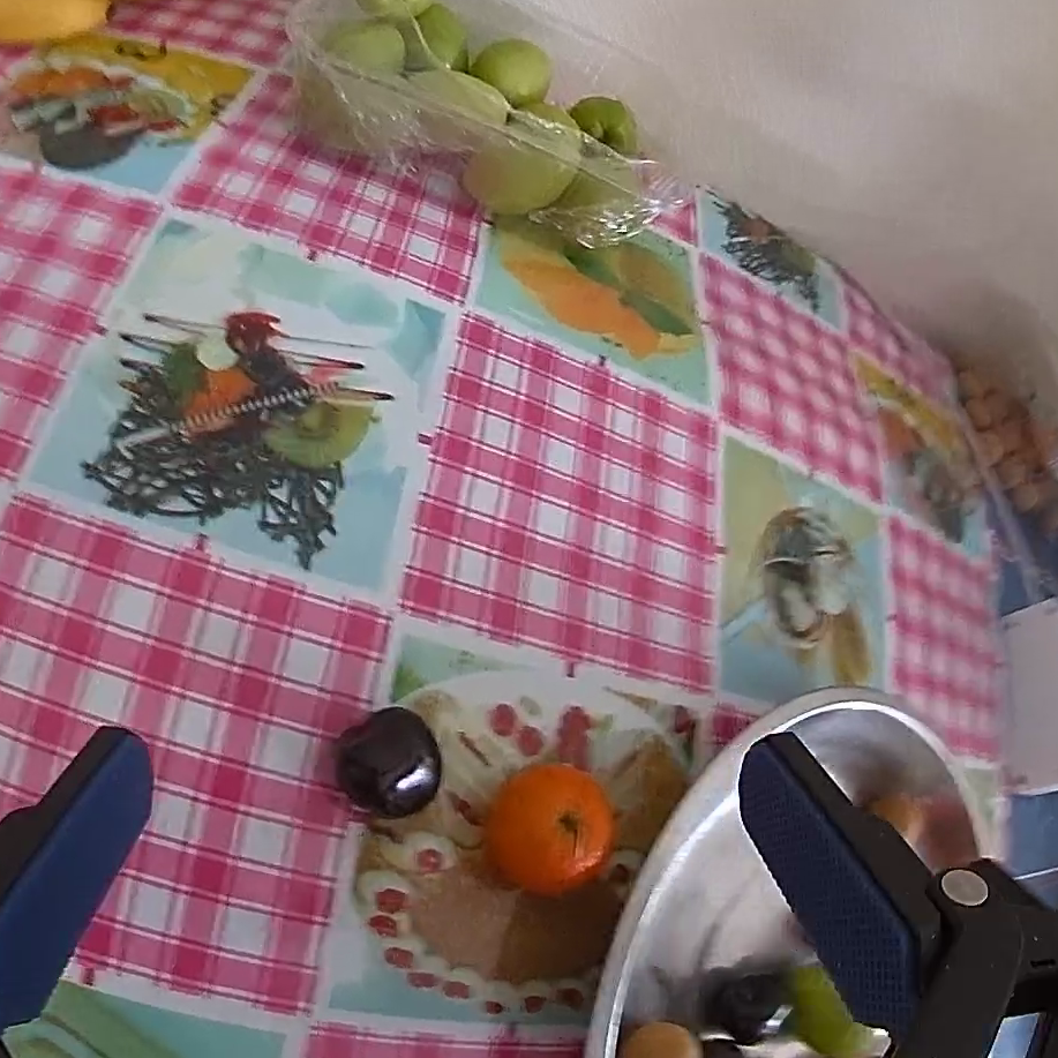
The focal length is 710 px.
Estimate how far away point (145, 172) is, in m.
0.240
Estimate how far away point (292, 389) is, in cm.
23.0
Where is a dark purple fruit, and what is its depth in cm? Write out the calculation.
Position in the image: (385, 757)
Edges: (346, 795), (433, 736)
Size in pixels = sqrt((433 - 346)^2 + (795 - 736)^2) = 105 px
Real size: about 2.8 cm
Depth = focal length * real size / size in pixels = 710 * 2.8 / 105 = 18.9 cm
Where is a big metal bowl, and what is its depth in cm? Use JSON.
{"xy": [706, 907], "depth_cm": 20.9}
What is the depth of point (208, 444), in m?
0.212
